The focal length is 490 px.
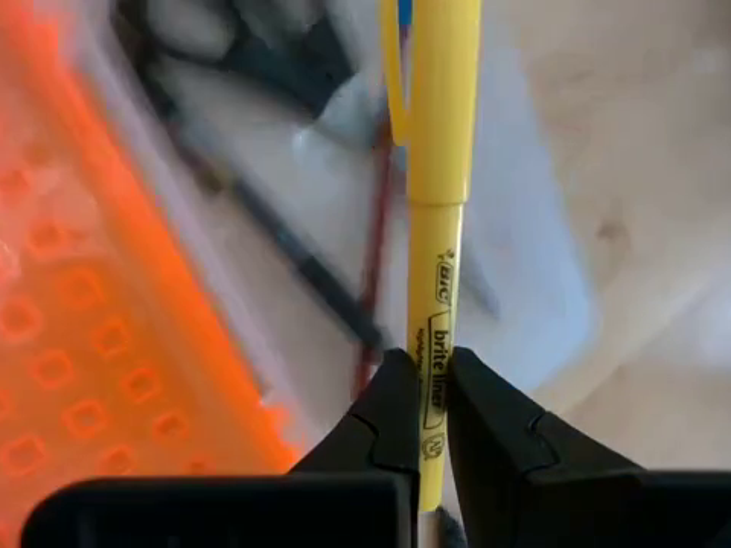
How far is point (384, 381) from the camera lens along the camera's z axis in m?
0.087

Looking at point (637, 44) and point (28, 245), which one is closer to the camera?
point (28, 245)

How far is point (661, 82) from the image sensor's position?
11.20 inches

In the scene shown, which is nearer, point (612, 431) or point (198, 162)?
point (198, 162)

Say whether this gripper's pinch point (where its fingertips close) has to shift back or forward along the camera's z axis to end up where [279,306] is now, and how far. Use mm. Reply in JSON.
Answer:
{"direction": "forward", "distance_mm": 65}

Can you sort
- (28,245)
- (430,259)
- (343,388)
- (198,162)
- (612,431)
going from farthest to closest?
(612,431) > (343,388) > (198,162) > (28,245) > (430,259)

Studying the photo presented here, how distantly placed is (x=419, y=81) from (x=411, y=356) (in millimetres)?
51

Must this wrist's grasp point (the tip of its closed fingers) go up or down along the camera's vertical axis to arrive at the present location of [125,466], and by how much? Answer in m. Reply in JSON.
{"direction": "down", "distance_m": 0.038}

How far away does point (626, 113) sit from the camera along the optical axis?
26.9cm

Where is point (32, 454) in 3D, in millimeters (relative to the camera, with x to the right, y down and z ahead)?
(-94, 51, 139)

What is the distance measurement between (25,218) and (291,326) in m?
0.085

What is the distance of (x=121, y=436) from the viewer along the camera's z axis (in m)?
0.150

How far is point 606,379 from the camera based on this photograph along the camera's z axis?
0.261 m

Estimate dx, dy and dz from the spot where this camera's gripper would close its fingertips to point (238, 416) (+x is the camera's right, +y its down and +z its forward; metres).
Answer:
(-0.056, 0.028, 0.058)

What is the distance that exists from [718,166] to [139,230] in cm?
34.6

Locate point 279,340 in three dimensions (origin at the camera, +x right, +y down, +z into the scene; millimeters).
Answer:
(-30, 23, 174)

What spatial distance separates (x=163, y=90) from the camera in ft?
0.510

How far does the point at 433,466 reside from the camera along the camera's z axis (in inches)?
3.97

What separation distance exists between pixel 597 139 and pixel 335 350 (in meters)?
0.182

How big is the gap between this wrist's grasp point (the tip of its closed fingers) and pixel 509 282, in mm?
129

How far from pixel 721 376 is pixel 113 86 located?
1.235 ft

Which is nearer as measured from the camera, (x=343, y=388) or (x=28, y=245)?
(x=28, y=245)

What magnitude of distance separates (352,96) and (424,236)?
0.116m

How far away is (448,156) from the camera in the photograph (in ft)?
0.276

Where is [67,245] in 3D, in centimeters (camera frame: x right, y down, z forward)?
(-8.6, -0.8, 14.4)

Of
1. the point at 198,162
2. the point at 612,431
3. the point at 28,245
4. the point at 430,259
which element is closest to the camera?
the point at 430,259

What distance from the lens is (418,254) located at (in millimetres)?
91
